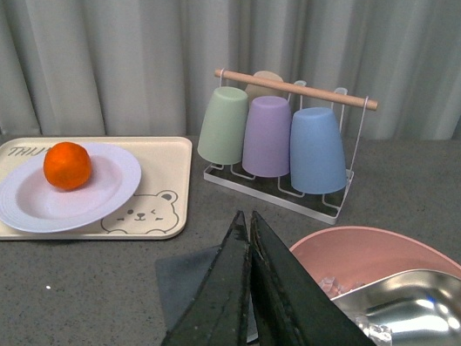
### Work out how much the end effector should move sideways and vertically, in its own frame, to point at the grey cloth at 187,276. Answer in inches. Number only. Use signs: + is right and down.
(-1.4, 11.5)

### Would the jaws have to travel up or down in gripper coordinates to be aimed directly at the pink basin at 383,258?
down

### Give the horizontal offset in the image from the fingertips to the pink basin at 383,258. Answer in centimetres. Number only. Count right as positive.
18.2

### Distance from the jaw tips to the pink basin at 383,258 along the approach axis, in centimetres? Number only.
18.7

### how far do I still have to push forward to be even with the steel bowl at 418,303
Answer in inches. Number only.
4.9

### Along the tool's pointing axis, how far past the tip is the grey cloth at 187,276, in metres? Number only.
0.213

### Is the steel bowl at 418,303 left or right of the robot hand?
right

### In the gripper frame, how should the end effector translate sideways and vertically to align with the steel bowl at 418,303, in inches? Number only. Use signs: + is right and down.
(7.3, 8.7)

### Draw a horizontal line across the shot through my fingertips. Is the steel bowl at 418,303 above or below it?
below

